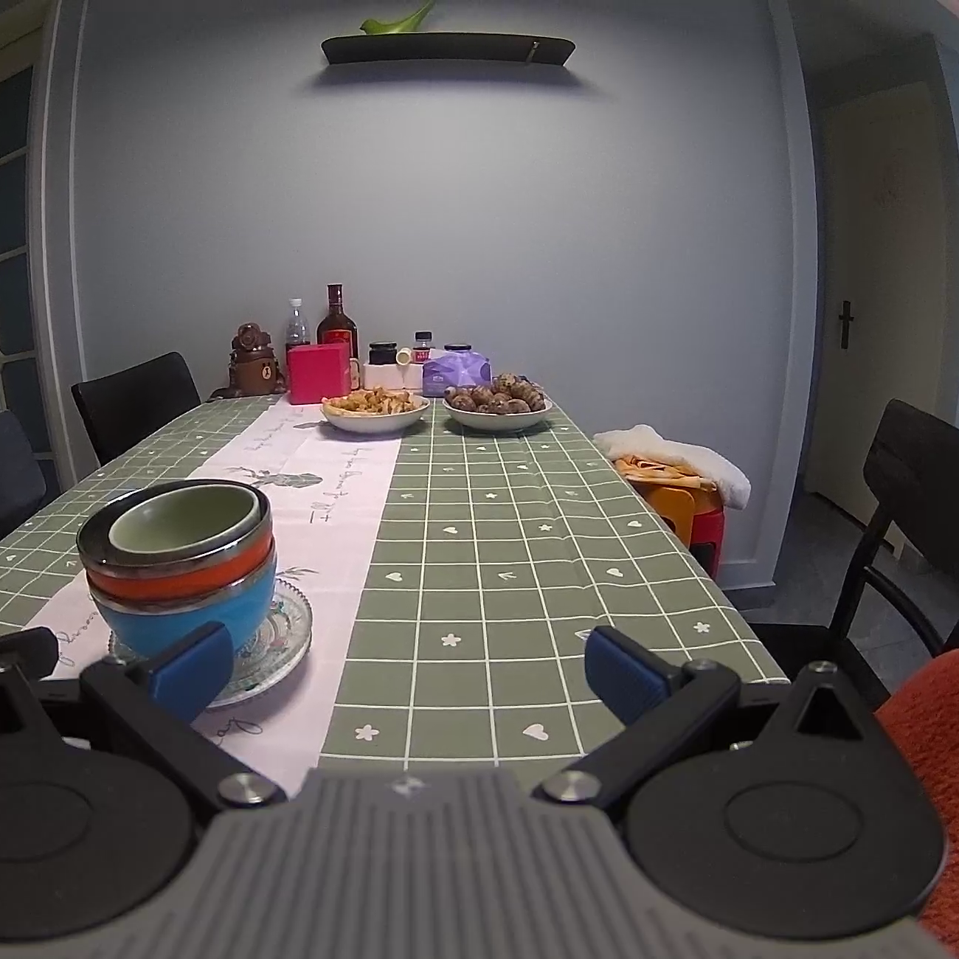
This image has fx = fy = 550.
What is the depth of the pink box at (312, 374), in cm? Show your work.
Real size ≈ 13.0 cm
Endpoints: (288, 376), (350, 371)
Size in the image = √((350 − 288)² + (376 − 371)²) = 62 px
Depth = focal length × real size / size in the image = 550 × 13.0 / 62 = 115.3 cm
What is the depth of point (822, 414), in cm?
216.8
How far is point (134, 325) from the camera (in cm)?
132.4
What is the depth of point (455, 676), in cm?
32.0
